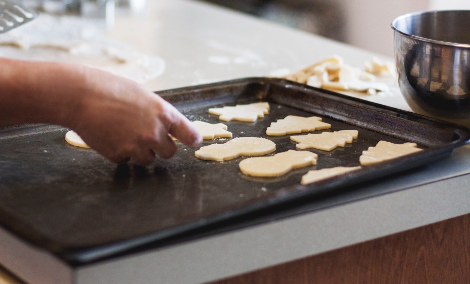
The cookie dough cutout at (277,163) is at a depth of 84.6 cm.
